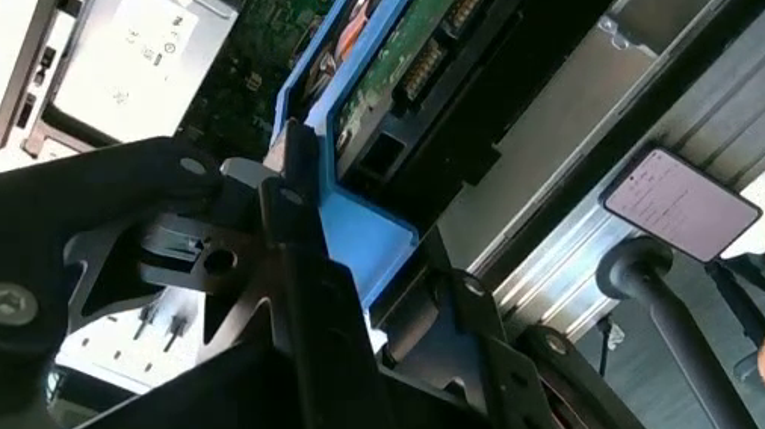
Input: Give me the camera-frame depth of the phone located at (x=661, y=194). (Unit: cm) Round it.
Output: 59
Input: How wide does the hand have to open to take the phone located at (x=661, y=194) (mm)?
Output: 77
